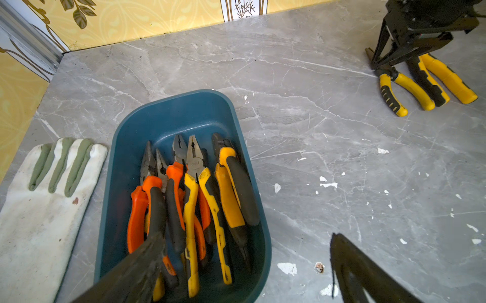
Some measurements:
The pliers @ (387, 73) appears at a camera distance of 0.302 metres.
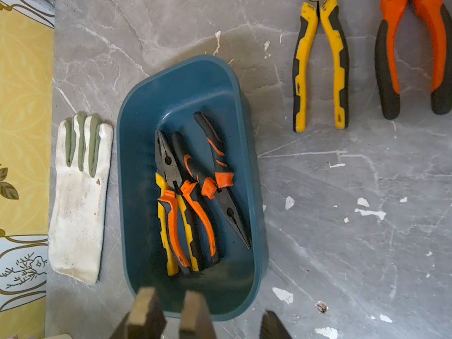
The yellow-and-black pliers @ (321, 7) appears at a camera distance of 0.266 metres.
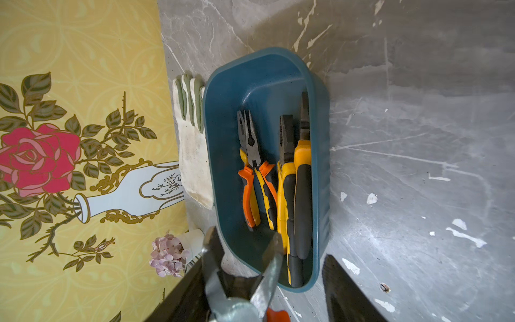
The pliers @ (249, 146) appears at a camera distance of 0.255 metres.
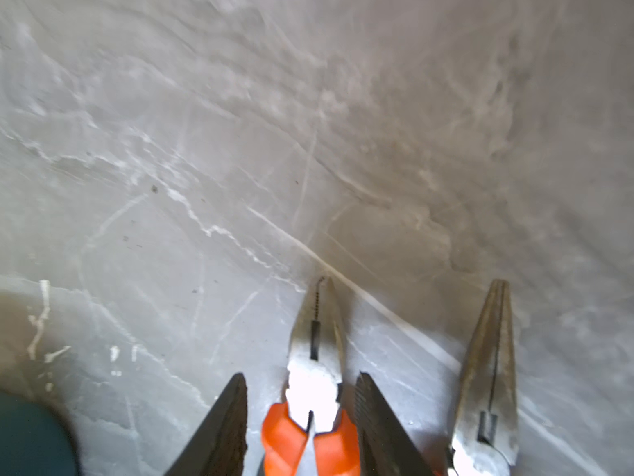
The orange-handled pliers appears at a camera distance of 0.112 metres.
